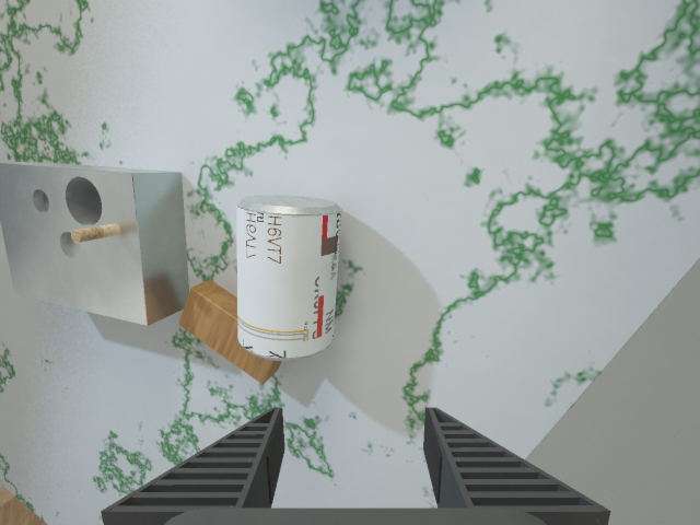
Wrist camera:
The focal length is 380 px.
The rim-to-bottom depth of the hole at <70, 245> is 0.7 centimeters.
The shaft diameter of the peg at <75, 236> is 1.0 centimeters.
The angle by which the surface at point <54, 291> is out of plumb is 90°.
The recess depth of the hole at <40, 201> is 0.9 centimeters.
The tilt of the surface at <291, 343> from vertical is 57°.
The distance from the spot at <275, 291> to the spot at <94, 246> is 18.9 centimeters.
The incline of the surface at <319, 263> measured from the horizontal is 63°.
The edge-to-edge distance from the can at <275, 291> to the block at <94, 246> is 9.0 centimeters.
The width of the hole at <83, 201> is 4.1 centimeters.
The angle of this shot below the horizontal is 66°.
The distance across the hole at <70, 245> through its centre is 2.5 centimeters.
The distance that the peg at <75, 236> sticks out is 3.4 centimeters.
